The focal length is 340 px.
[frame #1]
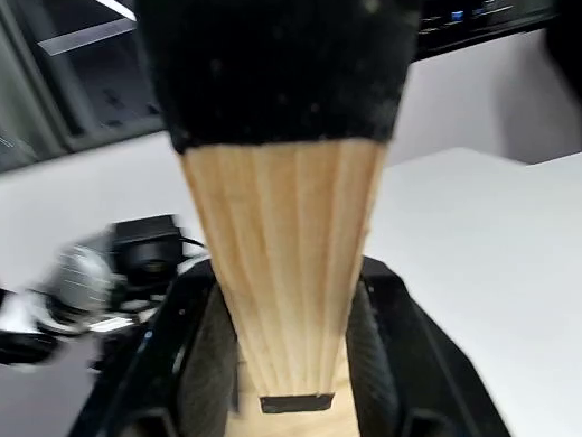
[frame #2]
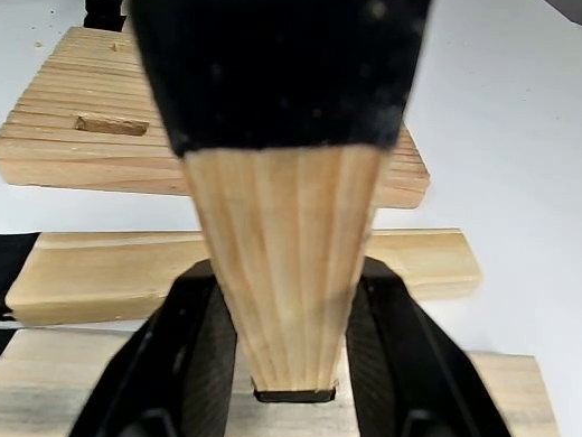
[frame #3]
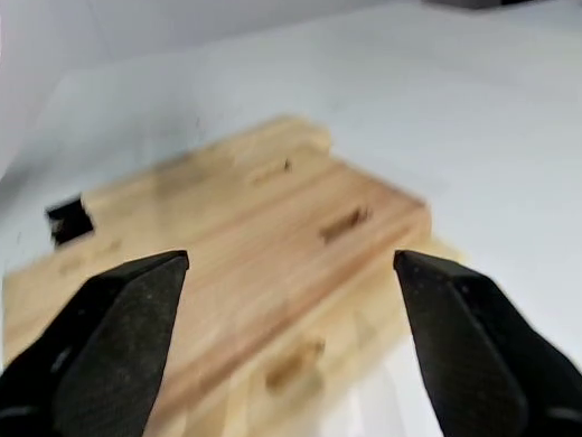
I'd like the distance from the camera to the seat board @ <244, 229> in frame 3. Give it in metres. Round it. In camera coordinates, the seat board @ <244, 229> in frame 3 has a depth of 0.21 m.
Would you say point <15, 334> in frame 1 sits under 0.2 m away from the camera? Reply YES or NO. NO
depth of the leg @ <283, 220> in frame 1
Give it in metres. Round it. The leg @ <283, 220> in frame 1 appears at a camera distance of 0.06 m.
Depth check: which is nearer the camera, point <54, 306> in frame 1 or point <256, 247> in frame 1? Out of point <54, 306> in frame 1 and point <256, 247> in frame 1, closest to the camera is point <256, 247> in frame 1.
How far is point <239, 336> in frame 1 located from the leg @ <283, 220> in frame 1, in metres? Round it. Measured point to point, point <239, 336> in frame 1 and the leg @ <283, 220> in frame 1 are 0.04 m apart.
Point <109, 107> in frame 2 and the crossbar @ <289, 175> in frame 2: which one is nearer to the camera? Of point <109, 107> in frame 2 and the crossbar @ <289, 175> in frame 2, the one in front from the camera's view is the crossbar @ <289, 175> in frame 2.
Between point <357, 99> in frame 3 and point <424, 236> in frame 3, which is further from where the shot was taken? Out of point <424, 236> in frame 3 and point <357, 99> in frame 3, the one further from the camera is point <357, 99> in frame 3.
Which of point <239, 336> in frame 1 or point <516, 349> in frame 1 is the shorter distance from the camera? Looking at point <239, 336> in frame 1 and point <516, 349> in frame 1, what sits nearer the lens is point <239, 336> in frame 1.
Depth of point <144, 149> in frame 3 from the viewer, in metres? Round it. Point <144, 149> in frame 3 lies at roughly 0.38 m from the camera.
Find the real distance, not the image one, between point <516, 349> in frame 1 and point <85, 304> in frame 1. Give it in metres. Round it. The distance from point <516, 349> in frame 1 to point <85, 304> in frame 1 is 0.41 m.
